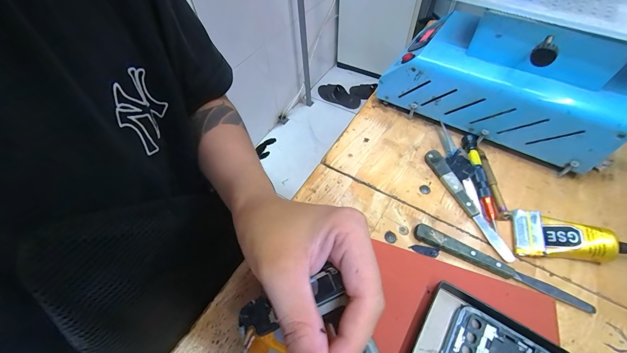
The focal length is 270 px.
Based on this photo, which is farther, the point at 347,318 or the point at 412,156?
the point at 412,156

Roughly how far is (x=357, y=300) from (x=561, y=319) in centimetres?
20.2

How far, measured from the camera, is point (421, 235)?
0.26 metres

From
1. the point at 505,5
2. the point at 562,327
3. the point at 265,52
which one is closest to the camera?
the point at 562,327

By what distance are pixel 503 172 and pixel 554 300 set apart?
136 millimetres

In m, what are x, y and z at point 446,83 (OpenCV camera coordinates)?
(0.149, -0.104, 0.307)

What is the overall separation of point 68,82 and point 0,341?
16.4cm

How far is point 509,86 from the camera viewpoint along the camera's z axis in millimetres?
274

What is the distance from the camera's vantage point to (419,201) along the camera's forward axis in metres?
0.29

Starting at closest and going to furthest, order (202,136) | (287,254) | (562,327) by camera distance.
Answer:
(287,254), (562,327), (202,136)

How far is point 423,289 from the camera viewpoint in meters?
0.23

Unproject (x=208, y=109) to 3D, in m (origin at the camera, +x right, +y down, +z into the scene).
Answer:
(-0.129, -0.082, 0.335)

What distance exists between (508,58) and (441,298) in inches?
9.71

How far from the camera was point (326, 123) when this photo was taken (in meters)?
1.53

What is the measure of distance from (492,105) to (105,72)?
1.164 ft

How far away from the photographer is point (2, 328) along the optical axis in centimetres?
16.5

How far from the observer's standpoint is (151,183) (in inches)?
9.69

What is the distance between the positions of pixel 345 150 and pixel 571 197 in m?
0.24

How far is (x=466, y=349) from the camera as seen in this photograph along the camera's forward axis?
0.20 meters

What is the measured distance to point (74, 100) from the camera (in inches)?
6.90

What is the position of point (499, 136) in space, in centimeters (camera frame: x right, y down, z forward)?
(21.0, -4.5, 30.9)

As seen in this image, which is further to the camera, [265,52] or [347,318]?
[265,52]

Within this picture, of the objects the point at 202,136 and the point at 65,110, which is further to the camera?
the point at 202,136
